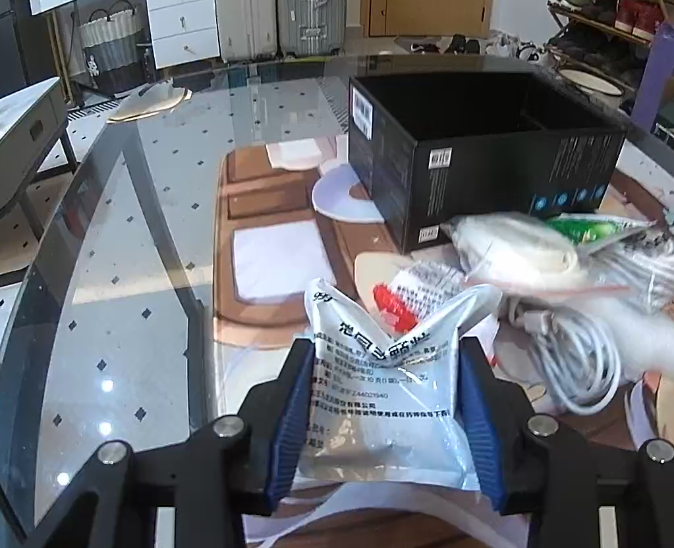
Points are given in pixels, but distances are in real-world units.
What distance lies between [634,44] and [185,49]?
212.7 centimetres

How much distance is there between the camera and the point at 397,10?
7.132ft

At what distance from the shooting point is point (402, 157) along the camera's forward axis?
207 mm

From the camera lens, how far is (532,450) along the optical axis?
71mm

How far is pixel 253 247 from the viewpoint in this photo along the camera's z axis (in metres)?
0.253

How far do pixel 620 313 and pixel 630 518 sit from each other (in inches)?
5.81

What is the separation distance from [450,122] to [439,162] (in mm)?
132

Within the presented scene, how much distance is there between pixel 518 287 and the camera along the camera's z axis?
151mm

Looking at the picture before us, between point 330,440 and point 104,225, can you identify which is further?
point 104,225

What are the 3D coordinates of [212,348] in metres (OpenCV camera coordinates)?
(-0.065, 0.039, 0.201)

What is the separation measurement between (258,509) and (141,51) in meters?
2.234

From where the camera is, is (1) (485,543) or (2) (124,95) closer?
(1) (485,543)

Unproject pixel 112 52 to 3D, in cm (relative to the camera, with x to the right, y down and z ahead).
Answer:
(-119.8, -109.1, 162.5)

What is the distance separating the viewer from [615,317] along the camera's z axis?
0.557ft

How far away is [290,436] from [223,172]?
10.74 inches

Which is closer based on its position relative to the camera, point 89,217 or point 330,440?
point 330,440

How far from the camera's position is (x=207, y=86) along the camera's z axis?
49.7 centimetres

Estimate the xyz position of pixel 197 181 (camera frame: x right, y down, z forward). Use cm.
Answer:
(-11.7, -7.5, 31.8)

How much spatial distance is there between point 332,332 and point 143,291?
163mm

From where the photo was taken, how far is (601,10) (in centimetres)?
119.8

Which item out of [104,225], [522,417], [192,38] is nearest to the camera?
[522,417]

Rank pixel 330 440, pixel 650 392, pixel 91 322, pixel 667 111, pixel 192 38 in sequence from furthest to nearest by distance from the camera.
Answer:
pixel 192 38
pixel 667 111
pixel 91 322
pixel 650 392
pixel 330 440

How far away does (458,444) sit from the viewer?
10.9cm
